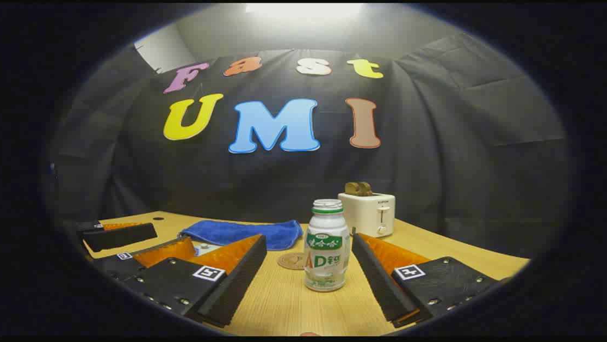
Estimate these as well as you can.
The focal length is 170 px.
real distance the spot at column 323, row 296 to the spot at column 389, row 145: 71.8 centimetres
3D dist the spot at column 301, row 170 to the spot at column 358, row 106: 44.8 centimetres
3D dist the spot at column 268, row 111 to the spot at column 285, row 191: 41.5 centimetres
